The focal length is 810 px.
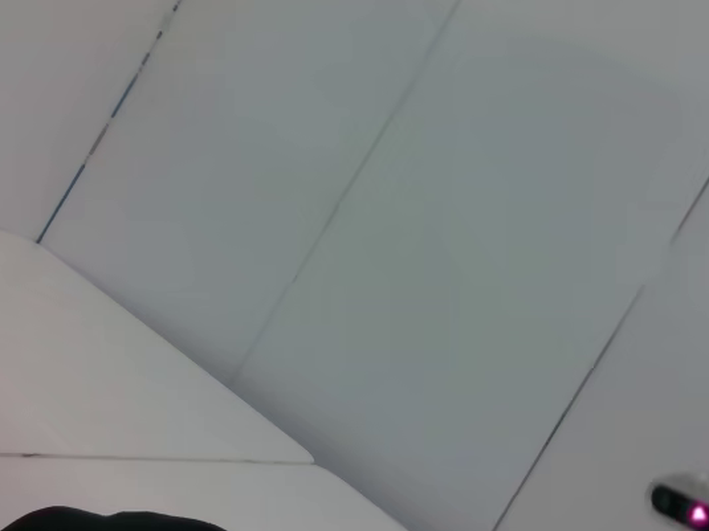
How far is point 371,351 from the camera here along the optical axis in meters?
0.967

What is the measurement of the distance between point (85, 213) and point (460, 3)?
577 mm

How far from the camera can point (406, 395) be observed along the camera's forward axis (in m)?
0.943

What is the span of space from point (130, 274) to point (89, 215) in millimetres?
110

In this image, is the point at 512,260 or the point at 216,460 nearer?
the point at 216,460

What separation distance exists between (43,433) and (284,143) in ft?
1.859

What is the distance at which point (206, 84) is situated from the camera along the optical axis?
1100 mm

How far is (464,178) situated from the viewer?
0.964 m

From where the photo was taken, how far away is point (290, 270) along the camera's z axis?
102.0 centimetres

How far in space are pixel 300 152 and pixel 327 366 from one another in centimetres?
27.8

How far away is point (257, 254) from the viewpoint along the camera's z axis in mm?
1038

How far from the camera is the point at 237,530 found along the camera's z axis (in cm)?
62.1

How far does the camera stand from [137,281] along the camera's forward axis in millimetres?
1085

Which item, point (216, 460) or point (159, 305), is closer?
point (216, 460)

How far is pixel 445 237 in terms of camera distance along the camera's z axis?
95.9cm

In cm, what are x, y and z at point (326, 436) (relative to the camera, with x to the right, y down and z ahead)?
(-3.3, 20.5, 96.7)

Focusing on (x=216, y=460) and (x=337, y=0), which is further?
(x=337, y=0)

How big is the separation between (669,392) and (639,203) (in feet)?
0.671

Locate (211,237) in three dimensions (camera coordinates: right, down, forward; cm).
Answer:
(-19.0, -3.7, 106.3)

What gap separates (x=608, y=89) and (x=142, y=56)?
2.045 ft

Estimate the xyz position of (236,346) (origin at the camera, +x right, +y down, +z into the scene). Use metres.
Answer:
(-0.151, 0.104, 1.026)
